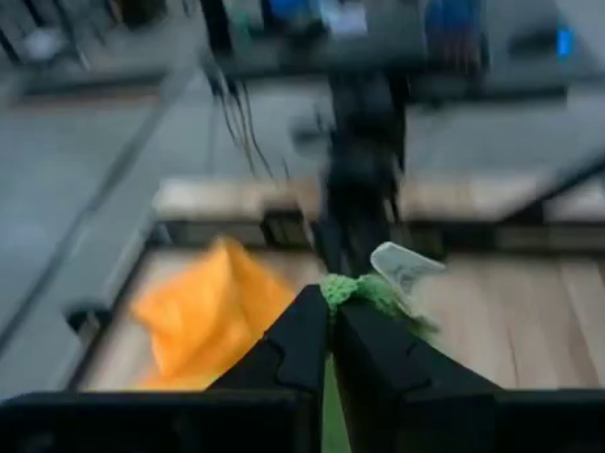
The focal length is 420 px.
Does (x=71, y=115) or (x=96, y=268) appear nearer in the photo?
(x=96, y=268)

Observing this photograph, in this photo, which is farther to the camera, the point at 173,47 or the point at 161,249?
the point at 173,47

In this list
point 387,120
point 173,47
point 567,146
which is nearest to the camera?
point 387,120

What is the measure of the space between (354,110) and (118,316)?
18.09 inches

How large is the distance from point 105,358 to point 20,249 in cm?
199.7

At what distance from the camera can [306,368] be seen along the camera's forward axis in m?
0.063

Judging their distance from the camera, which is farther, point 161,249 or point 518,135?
point 518,135

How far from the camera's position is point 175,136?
9.012 ft

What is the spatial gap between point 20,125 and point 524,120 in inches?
138.37

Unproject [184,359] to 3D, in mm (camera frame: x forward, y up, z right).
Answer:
(524, -167, -148)

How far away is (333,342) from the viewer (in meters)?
0.092

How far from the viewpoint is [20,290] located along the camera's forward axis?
196.3 cm

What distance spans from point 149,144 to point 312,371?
2.900 metres

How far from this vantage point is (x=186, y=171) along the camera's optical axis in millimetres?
2445

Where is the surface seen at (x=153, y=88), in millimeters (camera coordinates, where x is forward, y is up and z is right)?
(3310, 1097, -1182)

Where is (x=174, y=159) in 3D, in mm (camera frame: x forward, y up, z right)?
(2551, 405, -781)

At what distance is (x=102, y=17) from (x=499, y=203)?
5.037 m

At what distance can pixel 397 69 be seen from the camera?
487 mm

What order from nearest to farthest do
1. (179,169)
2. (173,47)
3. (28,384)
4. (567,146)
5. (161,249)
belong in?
1. (161,249)
2. (28,384)
3. (567,146)
4. (179,169)
5. (173,47)

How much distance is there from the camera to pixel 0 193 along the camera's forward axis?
2.567 meters

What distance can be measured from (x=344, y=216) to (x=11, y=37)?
5396 mm

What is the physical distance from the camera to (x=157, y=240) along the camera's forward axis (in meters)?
0.721

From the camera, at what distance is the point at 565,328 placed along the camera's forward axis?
523 mm
